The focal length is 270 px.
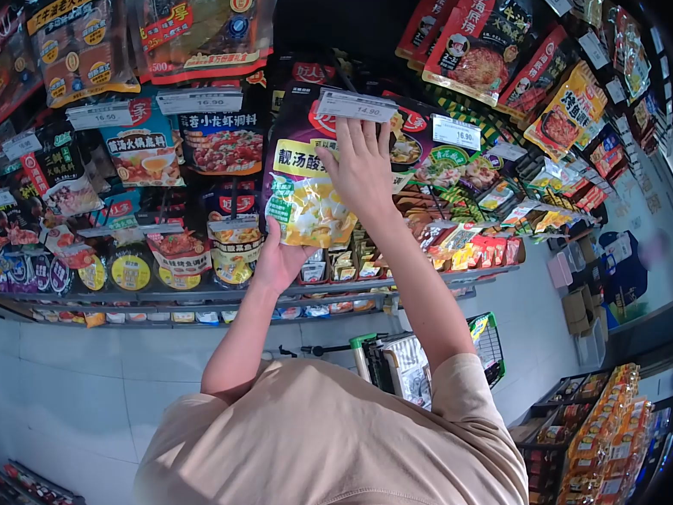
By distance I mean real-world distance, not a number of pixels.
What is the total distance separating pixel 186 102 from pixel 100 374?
1.715 m

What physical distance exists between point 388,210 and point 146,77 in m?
0.369

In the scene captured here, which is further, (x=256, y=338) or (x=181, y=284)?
(x=181, y=284)

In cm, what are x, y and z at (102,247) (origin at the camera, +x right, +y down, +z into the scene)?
(-87.5, -2.0, 70.1)

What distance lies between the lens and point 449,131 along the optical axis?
34.0 centimetres

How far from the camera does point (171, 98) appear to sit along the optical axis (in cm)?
21.4

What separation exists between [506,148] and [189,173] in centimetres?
70.4

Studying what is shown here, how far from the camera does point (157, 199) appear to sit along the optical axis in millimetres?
520

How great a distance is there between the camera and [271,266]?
43.0 centimetres

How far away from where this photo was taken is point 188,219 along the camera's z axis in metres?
0.561

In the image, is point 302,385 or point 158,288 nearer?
point 302,385

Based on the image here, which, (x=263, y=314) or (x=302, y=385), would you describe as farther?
(x=263, y=314)

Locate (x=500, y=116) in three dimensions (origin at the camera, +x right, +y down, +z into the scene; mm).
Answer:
(480, -388, 576)

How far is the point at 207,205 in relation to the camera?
57.1cm

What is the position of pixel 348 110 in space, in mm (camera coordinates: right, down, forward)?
(18, -184, 307)

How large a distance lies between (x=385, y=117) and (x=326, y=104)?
0.088m

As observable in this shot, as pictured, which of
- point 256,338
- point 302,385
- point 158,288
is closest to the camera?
point 302,385

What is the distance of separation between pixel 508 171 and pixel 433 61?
636 millimetres

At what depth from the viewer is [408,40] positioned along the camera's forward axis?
11.84 inches

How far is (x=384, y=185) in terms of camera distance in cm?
37.4

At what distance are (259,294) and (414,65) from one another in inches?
17.41

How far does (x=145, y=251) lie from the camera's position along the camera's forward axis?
29.45 inches

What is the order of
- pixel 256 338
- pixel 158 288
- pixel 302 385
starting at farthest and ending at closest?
pixel 158 288 → pixel 256 338 → pixel 302 385
